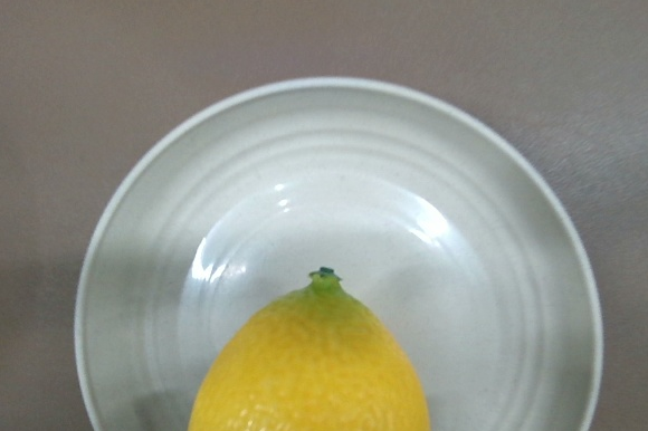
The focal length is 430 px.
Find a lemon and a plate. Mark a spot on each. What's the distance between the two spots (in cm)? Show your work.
Lemon: pixel (306, 417), depth: about 9.1 cm
Plate: pixel (483, 245), depth: about 17.6 cm
Gap in the image plane: about 7.5 cm
Depth gap = 17.6 - 9.1 = 8.5 cm
Total distance = sqrt(gap in the image plane^2 + depth gap^2) = sqrt(7.5^2 + 8.5^2) = 11.3 cm
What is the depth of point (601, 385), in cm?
18.5
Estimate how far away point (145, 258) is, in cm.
18.1
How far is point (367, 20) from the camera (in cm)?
18.0
